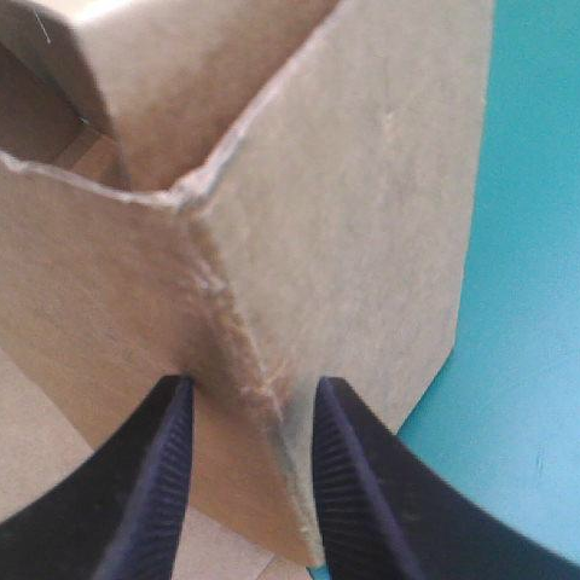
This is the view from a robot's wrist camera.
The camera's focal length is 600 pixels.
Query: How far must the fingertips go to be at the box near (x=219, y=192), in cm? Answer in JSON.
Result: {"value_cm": 6.0}
